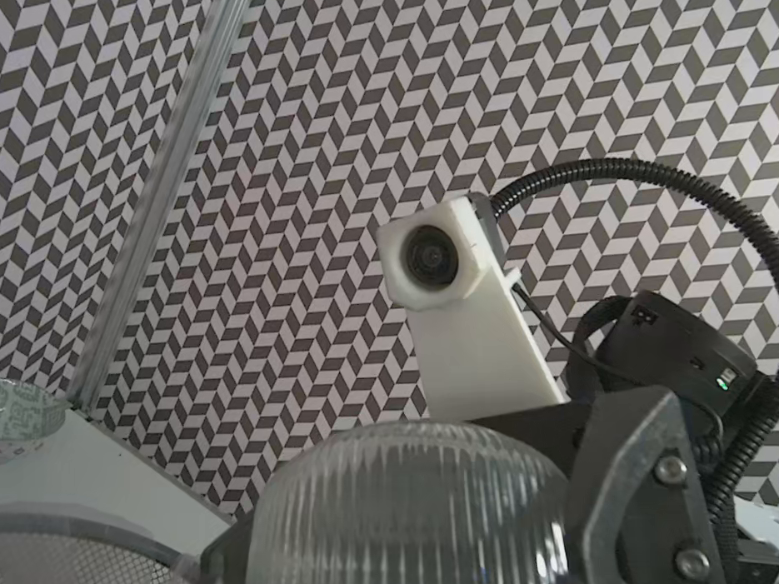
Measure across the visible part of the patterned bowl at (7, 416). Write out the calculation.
Actual size ≈ 9.2 cm
Edge pixels: (7, 380), (7, 461)
Size in pixels = 461 - 380 = 81 px
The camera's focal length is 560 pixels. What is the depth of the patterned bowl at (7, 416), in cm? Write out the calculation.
Distance = focal length × actual size / size in pixels = 560 × 9.2 / 81 = 63.6 cm
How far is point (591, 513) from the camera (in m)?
0.120
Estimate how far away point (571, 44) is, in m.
0.641
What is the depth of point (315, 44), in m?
0.712
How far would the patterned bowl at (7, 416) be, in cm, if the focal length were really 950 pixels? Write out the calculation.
Distance = focal length × actual size / size in pixels = 950 × 9.2 / 81 = 107.9 cm
